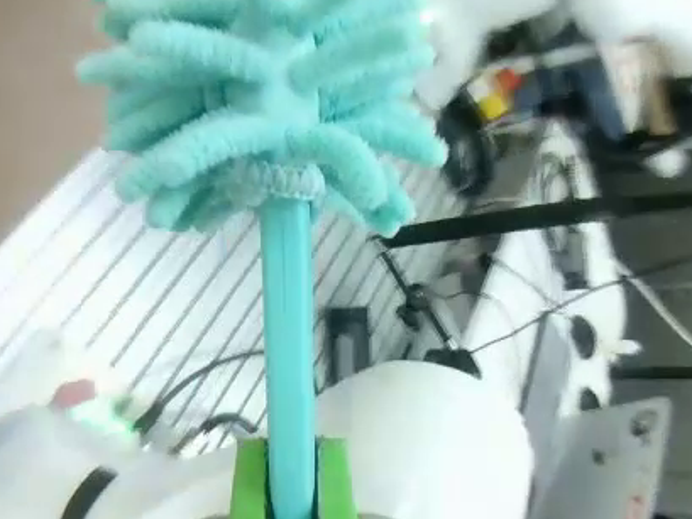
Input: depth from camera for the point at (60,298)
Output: 19.4 inches
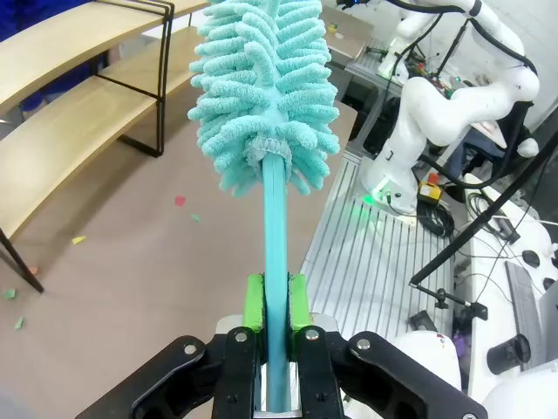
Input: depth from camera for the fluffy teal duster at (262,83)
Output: 5.3 inches
